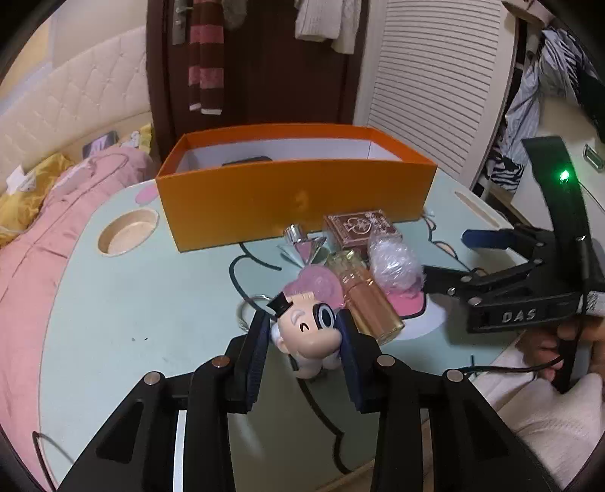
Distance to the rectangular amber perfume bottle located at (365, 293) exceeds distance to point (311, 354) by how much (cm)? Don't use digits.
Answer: four centimetres
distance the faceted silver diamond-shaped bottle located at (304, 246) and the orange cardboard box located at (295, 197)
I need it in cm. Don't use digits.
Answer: four centimetres
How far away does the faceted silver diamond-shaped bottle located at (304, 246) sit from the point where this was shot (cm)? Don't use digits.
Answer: sixteen centimetres
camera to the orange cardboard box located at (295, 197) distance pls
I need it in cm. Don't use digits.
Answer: seventeen centimetres
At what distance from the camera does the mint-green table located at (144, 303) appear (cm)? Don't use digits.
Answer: fourteen centimetres
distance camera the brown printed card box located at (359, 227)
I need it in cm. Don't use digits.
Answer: eighteen centimetres
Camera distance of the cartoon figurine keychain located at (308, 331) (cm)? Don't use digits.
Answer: ten centimetres
